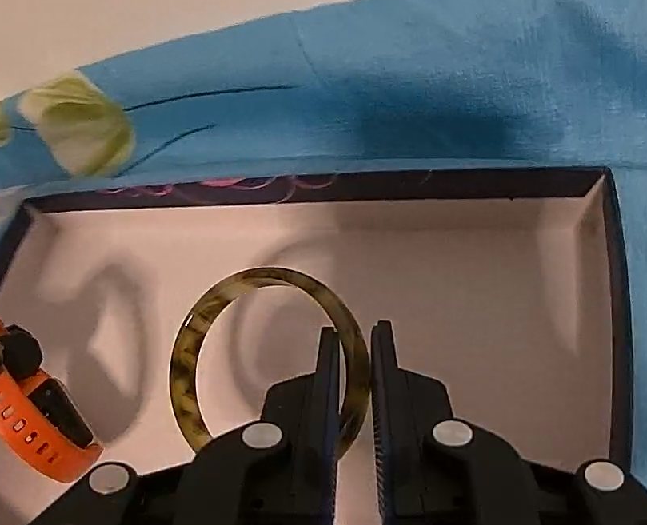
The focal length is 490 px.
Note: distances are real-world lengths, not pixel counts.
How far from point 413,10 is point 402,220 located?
0.10 m

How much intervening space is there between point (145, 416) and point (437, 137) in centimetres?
17.7

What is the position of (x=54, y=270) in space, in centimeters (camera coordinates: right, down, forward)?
(-15.1, 0.7, 24.6)

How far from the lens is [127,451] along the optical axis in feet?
0.57

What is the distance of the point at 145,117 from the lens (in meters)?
0.29

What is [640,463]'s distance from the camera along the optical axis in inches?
4.32

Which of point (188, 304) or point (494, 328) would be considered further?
point (188, 304)

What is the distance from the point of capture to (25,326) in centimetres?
23.1

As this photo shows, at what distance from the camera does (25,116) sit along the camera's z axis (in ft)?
1.10

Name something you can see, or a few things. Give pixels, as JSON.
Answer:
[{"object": "mottled yellow-brown tortoiseshell bangle", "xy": [191, 345]}]

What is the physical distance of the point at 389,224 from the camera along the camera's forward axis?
0.17 metres

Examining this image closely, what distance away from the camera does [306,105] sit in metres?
0.23

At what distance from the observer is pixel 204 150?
0.929 feet

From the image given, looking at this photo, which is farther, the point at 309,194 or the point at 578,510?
the point at 309,194

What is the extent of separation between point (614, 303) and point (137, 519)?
0.12 metres

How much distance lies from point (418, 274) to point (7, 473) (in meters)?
0.22

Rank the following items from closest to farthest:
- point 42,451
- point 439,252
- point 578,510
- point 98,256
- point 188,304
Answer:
point 578,510 → point 42,451 → point 439,252 → point 188,304 → point 98,256

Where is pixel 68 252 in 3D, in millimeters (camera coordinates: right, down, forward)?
(-143, -3, 248)
